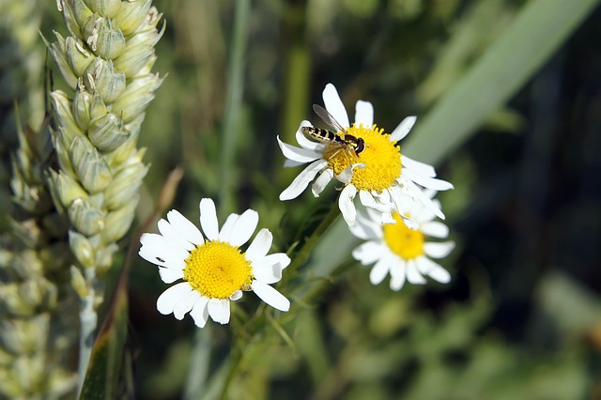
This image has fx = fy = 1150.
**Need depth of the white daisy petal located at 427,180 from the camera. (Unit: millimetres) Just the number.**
152

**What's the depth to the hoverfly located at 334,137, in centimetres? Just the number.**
14.9

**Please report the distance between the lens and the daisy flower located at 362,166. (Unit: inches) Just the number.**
5.6

